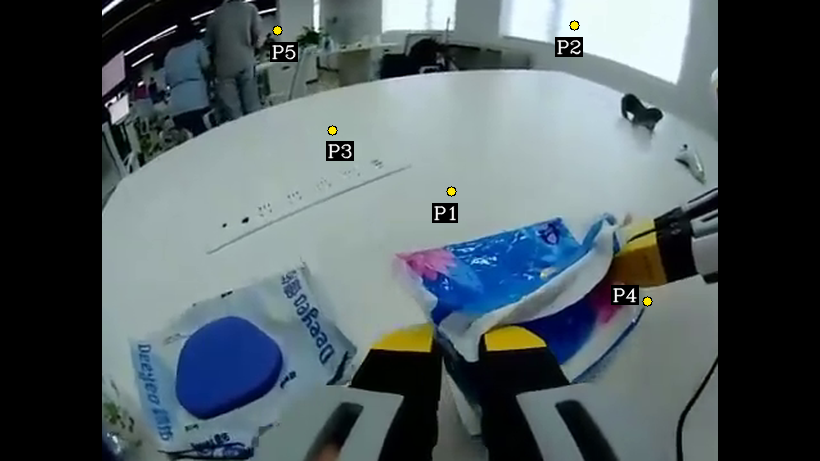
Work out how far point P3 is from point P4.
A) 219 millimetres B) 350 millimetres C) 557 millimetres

C

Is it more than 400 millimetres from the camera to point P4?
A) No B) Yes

A

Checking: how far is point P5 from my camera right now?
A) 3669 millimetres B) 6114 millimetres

A

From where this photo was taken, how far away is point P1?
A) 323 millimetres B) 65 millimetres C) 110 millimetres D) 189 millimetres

A

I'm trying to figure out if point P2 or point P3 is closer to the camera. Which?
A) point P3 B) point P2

A

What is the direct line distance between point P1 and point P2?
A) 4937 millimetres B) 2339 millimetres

B

